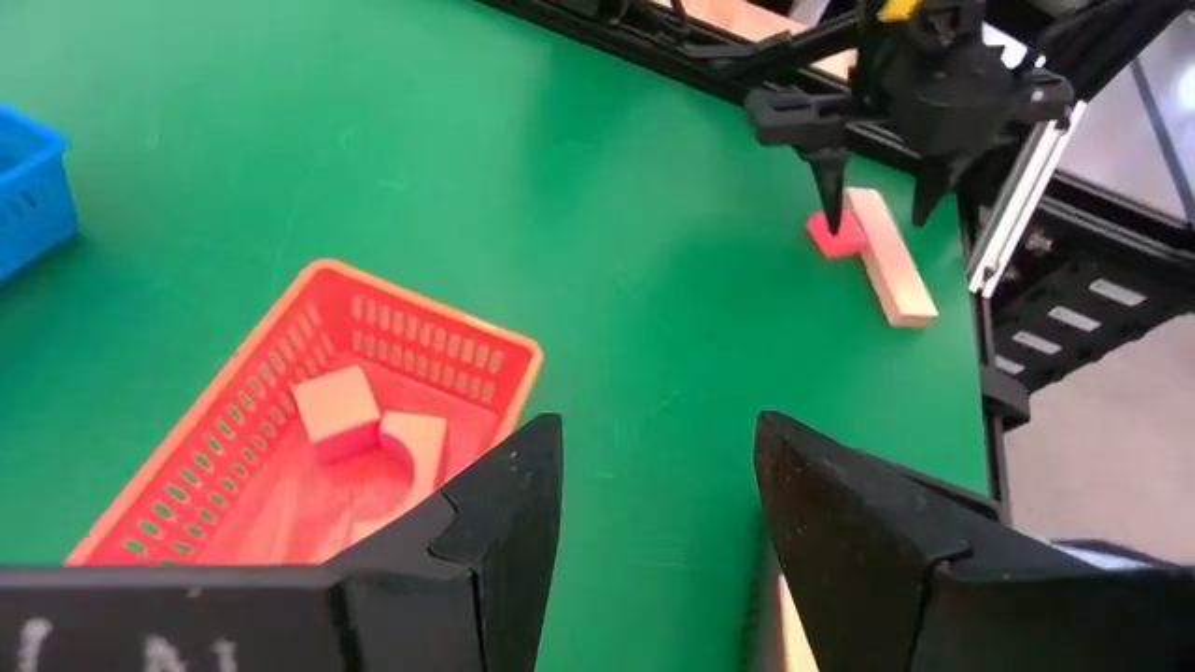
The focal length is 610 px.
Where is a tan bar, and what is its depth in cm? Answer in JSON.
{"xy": [893, 277], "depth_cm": 41.1}
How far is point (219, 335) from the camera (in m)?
0.301
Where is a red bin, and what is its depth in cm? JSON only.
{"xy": [281, 448], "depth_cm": 27.5}
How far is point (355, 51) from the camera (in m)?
0.430
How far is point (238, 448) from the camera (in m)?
0.249
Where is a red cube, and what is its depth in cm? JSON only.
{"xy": [841, 245], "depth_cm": 43.0}
